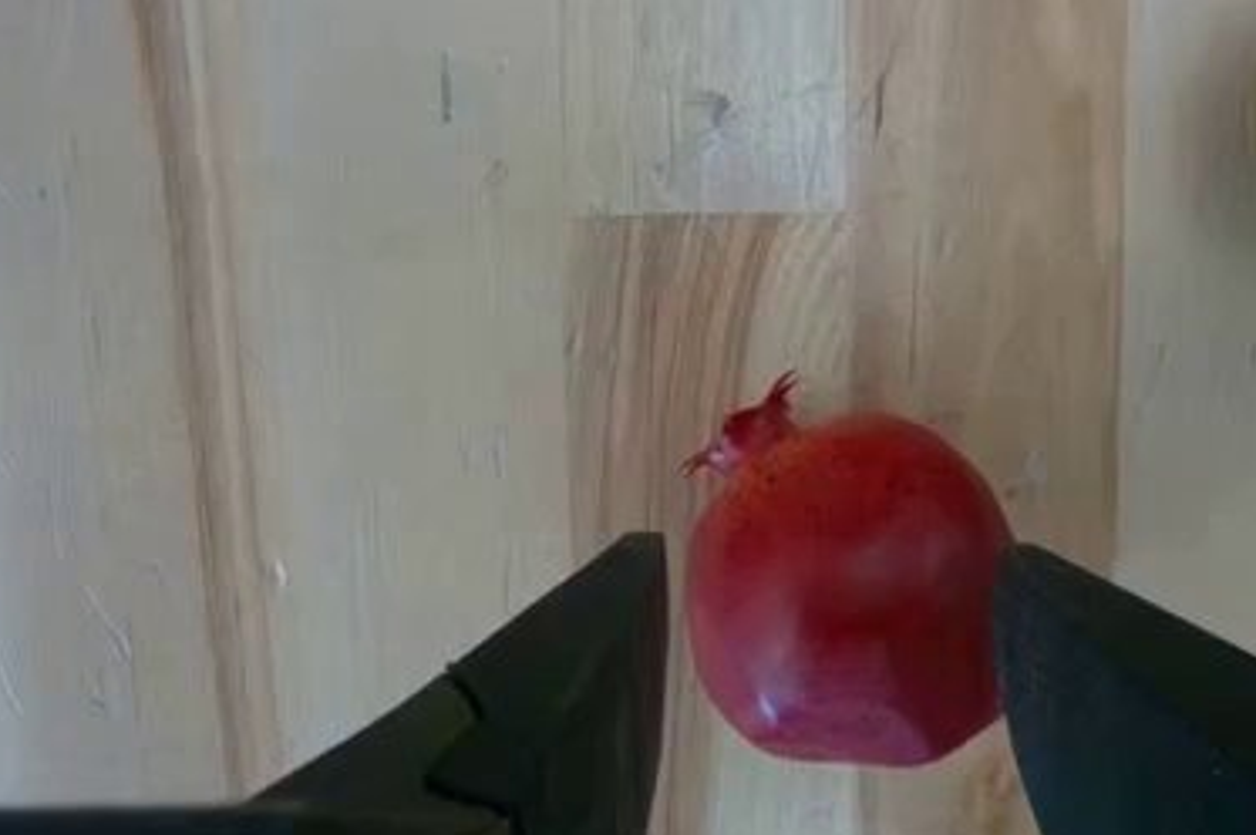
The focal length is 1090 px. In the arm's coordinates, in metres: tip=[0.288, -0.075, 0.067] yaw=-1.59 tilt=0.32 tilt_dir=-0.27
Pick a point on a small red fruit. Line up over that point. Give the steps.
Small red fruit: pixel (846, 530)
Spot straight below the gripper: (804, 545)
Error right in the picture ~ 0.005 m
Error up in the picture ~ 0.002 m
Picture right, in the arm's axes = (cos(yaw), sin(yaw)) = (cos(-1.59), sin(-1.59)) = (-0.019, -1.000)
Picture up, in the arm's axes = (-sin(yaw), cos(yaw)) = (1.000, -0.019)
Move = error right * picture right + error up * picture up = 0.005 * (-0.019, -1.000) + 0.002 * (1.000, -0.019) = (0.002, -0.005) m
New position = tip + move = (0.288, -0.075) + (0.002, -0.005) = (0.290, -0.080) m
Length of the move = sqrt(0.002**2 + (-0.005)**2) = 0.005 m
Lined up before the move (within 0.02 m)? 0.005 < 0.02, so yes
